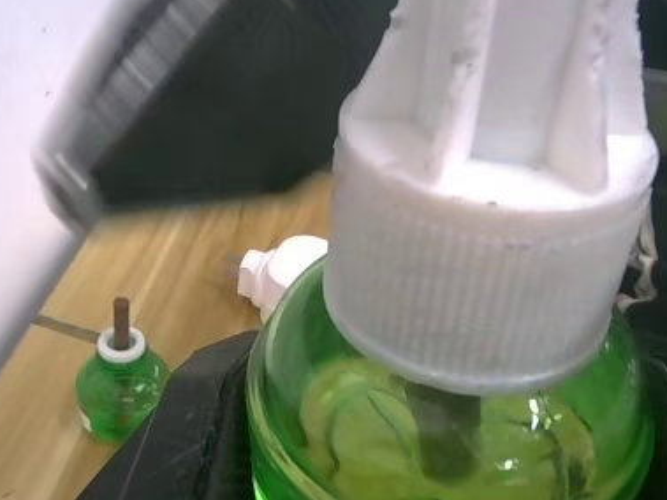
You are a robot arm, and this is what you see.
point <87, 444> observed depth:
33.6 cm
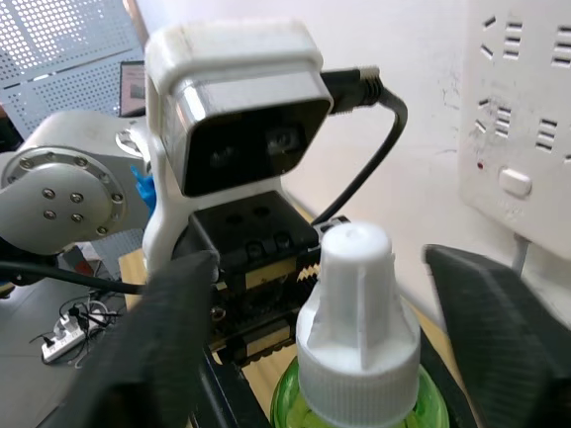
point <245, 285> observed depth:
12.6 cm
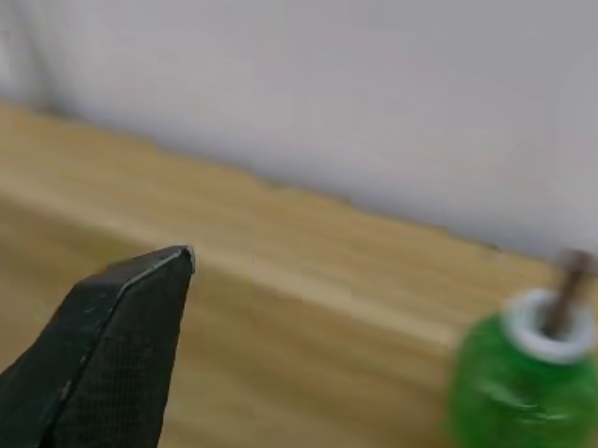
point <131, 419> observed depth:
7.6 cm
